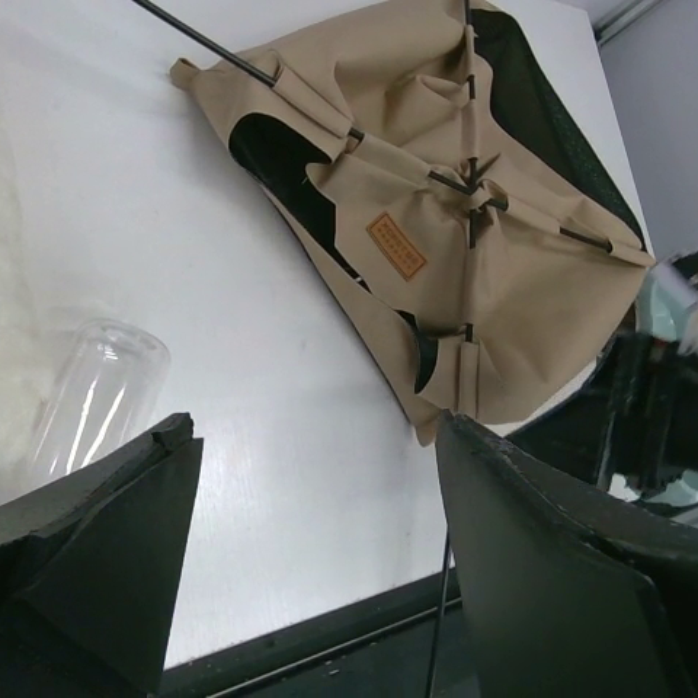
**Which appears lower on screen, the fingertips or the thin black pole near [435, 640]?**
The thin black pole near [435, 640]

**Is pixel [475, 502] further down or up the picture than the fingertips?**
Down

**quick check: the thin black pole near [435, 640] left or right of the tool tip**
Right

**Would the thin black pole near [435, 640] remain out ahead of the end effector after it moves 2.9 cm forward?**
Yes

